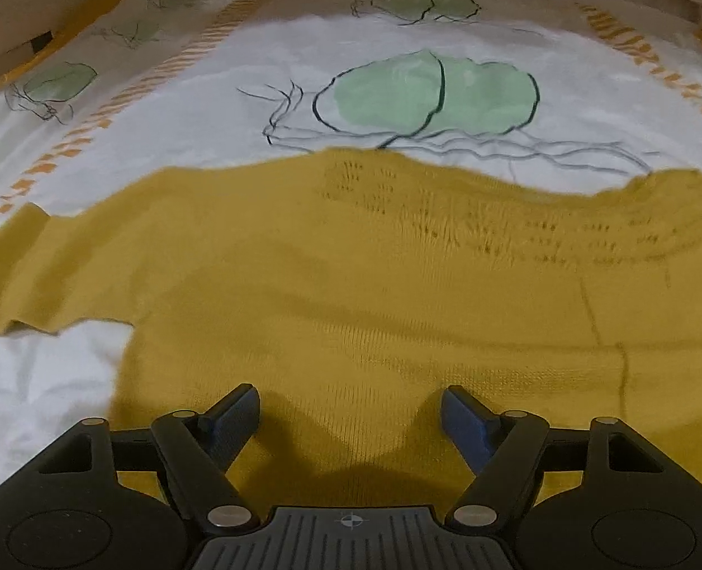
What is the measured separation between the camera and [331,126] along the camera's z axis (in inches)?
13.99

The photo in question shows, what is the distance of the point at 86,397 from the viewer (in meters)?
0.154

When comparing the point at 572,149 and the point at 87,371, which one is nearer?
the point at 87,371

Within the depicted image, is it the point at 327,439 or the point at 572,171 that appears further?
the point at 572,171

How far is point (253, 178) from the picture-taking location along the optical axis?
261 millimetres

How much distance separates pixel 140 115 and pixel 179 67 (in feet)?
0.670

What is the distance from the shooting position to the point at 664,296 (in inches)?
6.22

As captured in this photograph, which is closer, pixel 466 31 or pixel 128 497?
pixel 128 497

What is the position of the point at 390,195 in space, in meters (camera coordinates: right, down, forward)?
(0.023, -0.052, 0.235)

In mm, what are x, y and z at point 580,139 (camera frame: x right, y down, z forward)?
(185, -119, 285)

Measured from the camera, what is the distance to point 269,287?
18.5cm

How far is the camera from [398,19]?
0.653 meters

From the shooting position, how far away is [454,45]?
0.513 metres

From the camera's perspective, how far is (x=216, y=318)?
176 mm

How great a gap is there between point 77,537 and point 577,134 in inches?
14.74

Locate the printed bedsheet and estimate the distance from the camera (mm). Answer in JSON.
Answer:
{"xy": [299, 54], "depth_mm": 537}

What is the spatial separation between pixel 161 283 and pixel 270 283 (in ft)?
0.196

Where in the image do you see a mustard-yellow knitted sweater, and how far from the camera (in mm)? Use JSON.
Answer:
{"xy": [367, 283], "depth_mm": 182}

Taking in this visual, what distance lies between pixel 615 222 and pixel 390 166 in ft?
0.476
